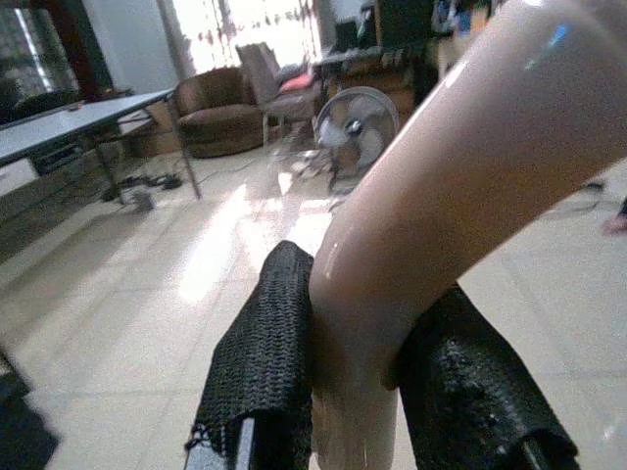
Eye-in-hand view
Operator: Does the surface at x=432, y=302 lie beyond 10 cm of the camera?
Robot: No
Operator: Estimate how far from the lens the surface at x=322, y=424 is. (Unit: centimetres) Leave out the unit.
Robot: 8.6
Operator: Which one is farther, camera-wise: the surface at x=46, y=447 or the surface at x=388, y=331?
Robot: surface at x=46, y=447
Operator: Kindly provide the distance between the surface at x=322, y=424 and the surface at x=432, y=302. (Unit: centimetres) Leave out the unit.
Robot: 4.0
